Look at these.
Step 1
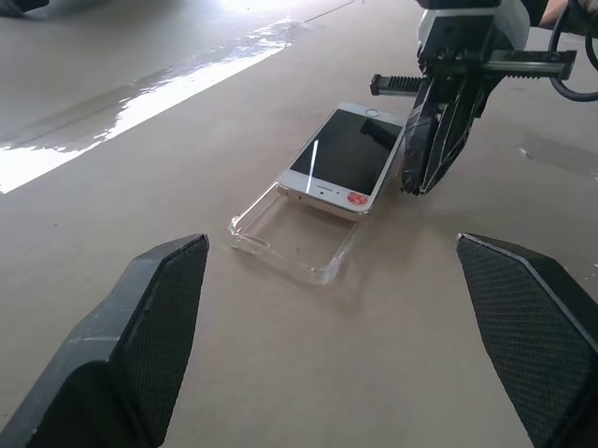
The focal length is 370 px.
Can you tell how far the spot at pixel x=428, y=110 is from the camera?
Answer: Approximately 217 mm.
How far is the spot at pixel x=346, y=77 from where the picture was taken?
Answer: Roughly 338 mm from the viewpoint.
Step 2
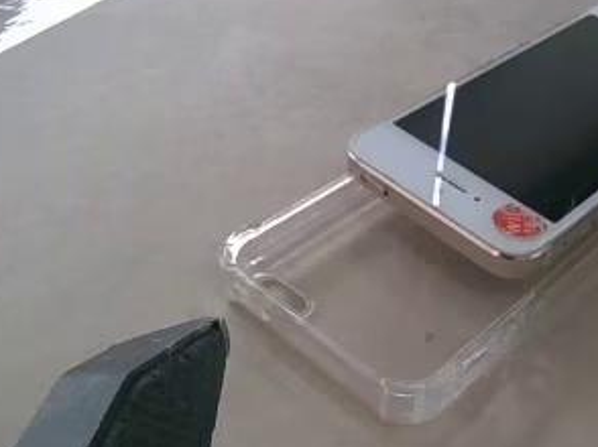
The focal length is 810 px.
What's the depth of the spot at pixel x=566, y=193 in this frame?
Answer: The camera is 175 mm from the spot at pixel x=566, y=193.
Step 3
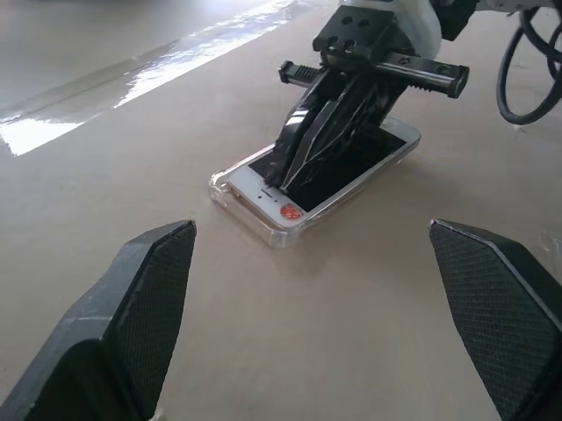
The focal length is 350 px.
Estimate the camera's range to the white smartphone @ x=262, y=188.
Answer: Its depth is about 185 mm.
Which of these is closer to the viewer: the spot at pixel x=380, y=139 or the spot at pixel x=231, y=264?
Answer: The spot at pixel x=231, y=264 is in front.
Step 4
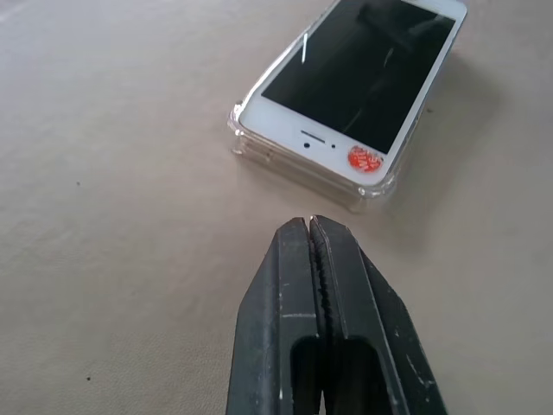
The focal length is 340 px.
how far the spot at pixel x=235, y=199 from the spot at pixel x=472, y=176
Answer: I get 90 mm.
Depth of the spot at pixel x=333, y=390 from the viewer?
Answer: Its depth is about 61 mm.
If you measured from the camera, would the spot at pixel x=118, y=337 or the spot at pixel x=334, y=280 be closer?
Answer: The spot at pixel x=334, y=280 is the nearer one.
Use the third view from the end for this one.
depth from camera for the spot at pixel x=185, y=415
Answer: It's roughly 88 mm from the lens.
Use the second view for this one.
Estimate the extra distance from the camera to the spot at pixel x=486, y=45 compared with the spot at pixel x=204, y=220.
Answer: About 55 mm further away.
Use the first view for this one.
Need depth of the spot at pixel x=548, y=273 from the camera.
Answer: About 70 mm from the camera.
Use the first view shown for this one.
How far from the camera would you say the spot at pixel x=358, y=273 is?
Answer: That's 182 mm.
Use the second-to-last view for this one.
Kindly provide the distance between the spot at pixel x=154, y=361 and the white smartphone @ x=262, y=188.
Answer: It comes to 123 mm.
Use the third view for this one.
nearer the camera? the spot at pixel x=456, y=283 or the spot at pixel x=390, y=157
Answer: Closer: the spot at pixel x=456, y=283
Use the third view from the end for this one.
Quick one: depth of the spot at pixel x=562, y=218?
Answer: 170 mm, roughly.
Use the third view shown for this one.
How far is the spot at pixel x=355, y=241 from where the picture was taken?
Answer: That's 174 mm.
